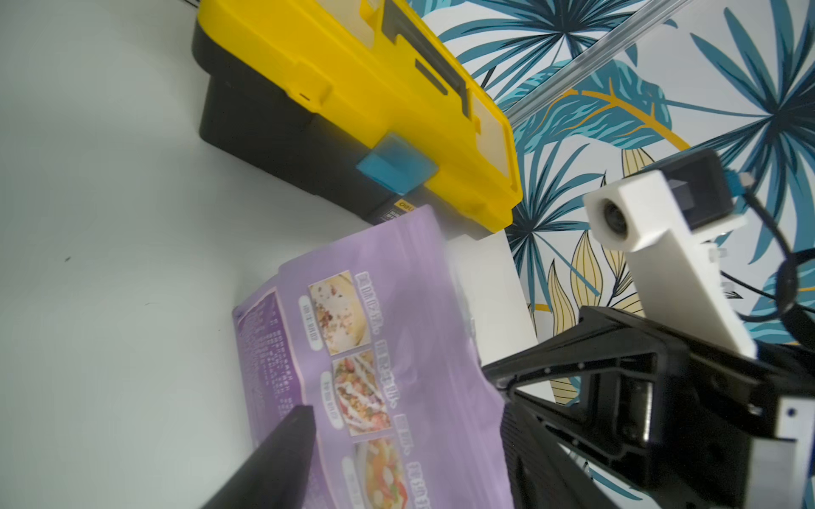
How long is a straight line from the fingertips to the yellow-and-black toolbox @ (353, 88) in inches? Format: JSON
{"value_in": 8.9}
